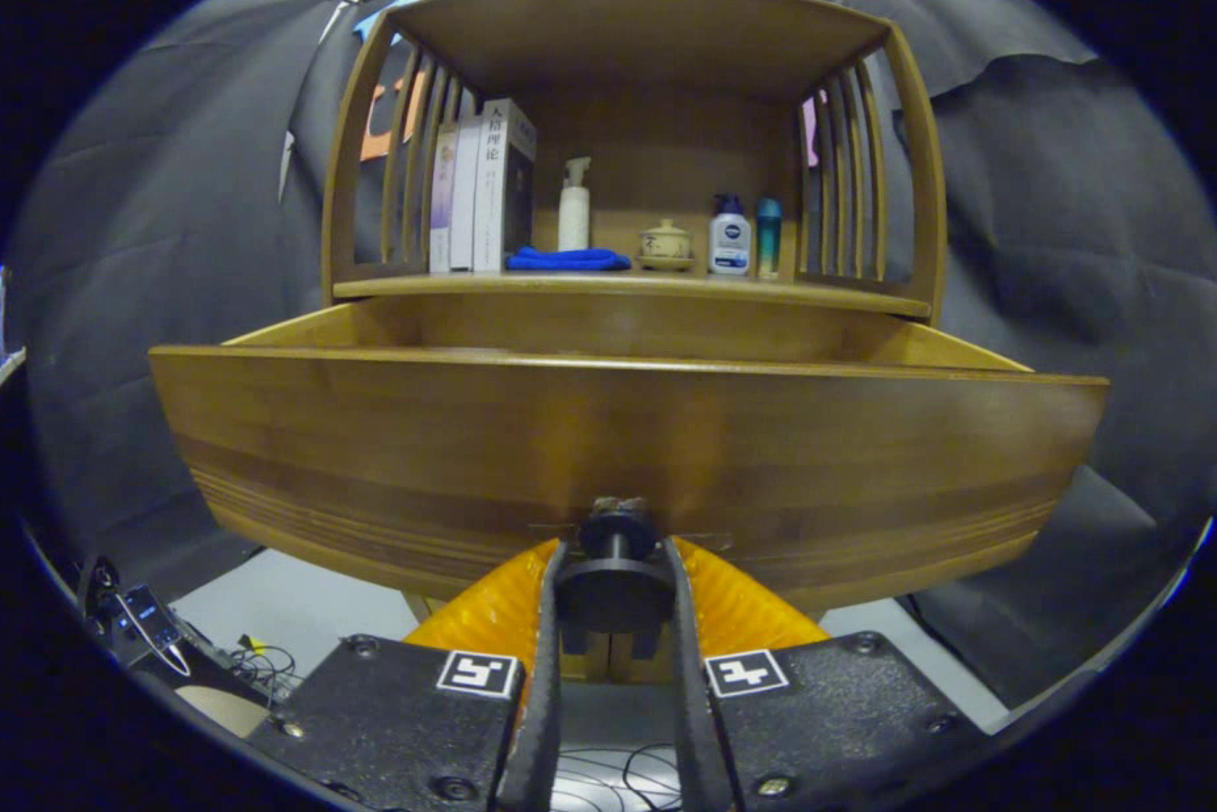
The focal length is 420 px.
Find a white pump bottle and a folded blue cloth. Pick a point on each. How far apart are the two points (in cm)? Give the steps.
White pump bottle: pixel (574, 204), depth ≈ 56.5 cm
Folded blue cloth: pixel (566, 258), depth ≈ 49.9 cm
Gap across the image ≈ 12.1 cm
Depth gap = 56.5 - 49.9 = 6.6 cm
Distance = √(gap across the image² + depth gap²) = √(12.1² + 6.6²) = 13.8 cm
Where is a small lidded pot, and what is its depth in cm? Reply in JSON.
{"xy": [667, 245], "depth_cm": 54.8}
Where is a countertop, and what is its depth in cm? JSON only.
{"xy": [630, 285], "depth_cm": 30.0}
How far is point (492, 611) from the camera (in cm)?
8.8
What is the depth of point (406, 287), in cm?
30.3
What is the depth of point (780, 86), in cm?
46.7
